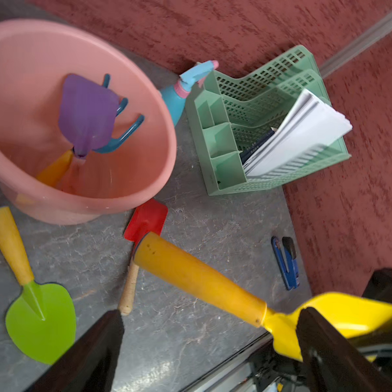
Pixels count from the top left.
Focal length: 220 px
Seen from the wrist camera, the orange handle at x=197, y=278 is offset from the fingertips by 0.009 metres to the left.
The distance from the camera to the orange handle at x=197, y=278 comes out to 0.156 metres.
